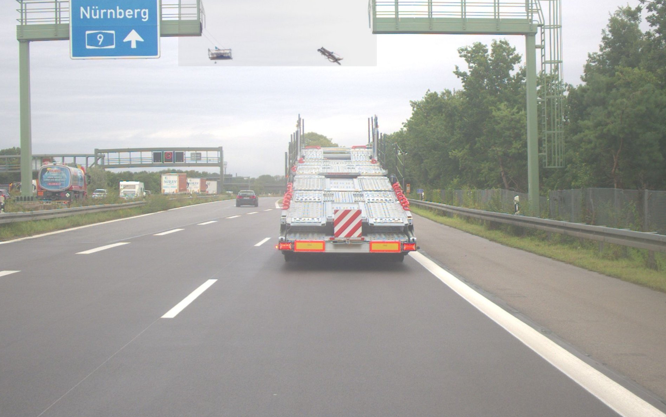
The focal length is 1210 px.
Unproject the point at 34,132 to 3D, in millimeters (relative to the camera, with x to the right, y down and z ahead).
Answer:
(-10929, -2769, 44151)

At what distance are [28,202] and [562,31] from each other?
20792 mm

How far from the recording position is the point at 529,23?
147 feet

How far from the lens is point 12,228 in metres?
34.9

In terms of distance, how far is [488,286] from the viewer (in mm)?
18877

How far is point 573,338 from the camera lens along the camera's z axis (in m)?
12.4

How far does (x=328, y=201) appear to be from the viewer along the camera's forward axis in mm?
24468

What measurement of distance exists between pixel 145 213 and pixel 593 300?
163 feet

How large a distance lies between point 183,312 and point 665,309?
607cm

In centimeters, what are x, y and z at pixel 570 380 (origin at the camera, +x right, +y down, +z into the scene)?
(190, 136, 968)

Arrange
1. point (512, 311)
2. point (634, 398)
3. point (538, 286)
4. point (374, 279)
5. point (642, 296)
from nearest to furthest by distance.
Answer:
point (634, 398)
point (512, 311)
point (642, 296)
point (538, 286)
point (374, 279)

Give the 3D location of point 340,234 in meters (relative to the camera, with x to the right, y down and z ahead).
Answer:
(0.13, 0.45, 21.08)

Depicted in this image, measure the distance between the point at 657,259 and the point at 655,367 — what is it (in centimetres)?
1242

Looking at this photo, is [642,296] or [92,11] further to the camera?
[92,11]

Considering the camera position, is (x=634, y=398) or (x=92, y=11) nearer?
(x=634, y=398)

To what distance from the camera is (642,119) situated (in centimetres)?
3738

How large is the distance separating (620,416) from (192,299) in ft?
28.8

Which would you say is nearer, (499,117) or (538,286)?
(538,286)

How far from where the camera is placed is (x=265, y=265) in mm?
21190

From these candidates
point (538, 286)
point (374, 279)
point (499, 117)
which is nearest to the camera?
point (538, 286)

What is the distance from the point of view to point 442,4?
4452 cm

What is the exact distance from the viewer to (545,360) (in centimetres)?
1089

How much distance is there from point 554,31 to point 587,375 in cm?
3640
